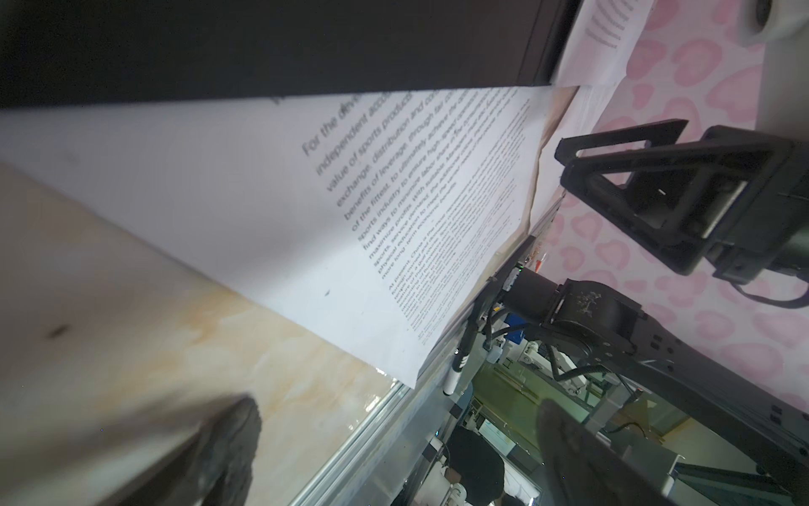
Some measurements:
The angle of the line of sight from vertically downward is 63 deg.
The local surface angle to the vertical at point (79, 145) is 85 deg.
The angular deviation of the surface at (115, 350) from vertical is 90 deg.
